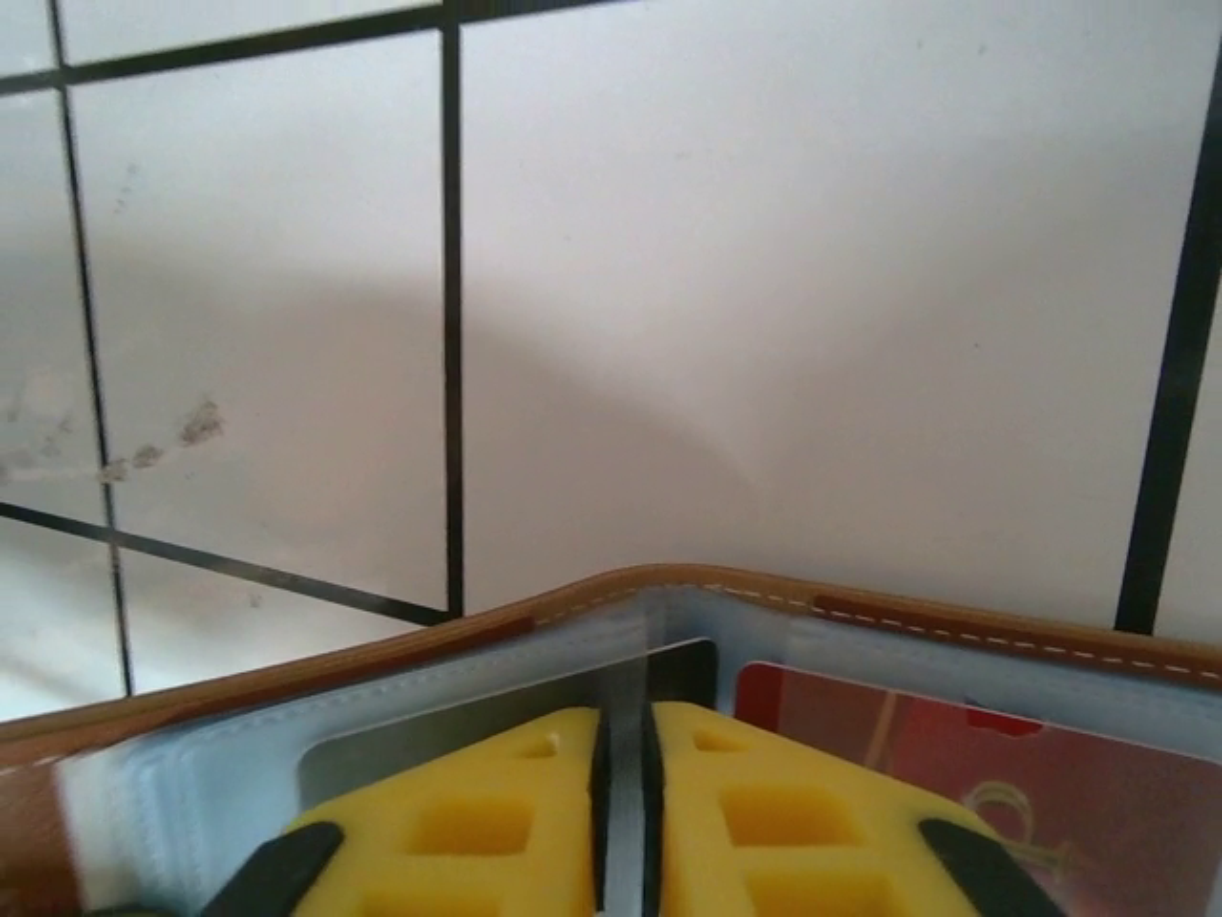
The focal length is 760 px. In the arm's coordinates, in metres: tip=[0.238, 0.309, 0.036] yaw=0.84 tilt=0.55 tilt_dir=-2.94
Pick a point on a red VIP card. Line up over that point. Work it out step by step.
Red VIP card: at (1114, 822)
Spot straight below the gripper: (671, 698)
Error right in the picture ≈ 0.053 m
Error up in the picture ≈ -0.006 m
Picture right, in the arm's axes = (cos(yaw), sin(yaw)) = (cos(0.84), sin(0.84)) = (0.667, 0.745)
Picture up, in the arm's axes = (-sin(yaw), cos(yaw)) = (-0.745, 0.667)
Move = error right × picture right + error up × picture up = 0.053 × (0.667, 0.745) + (-0.006) × (-0.745, 0.667) = (0.040, 0.035) m
Target = tip + move = (0.238, 0.309) + (0.040, 0.035) = (0.278, 0.344) m
Distance to move = √(0.040² + 0.035²) = 0.053 m
Lined up already (within 0.02 m)? 0.053 ≥ 0.02, so no
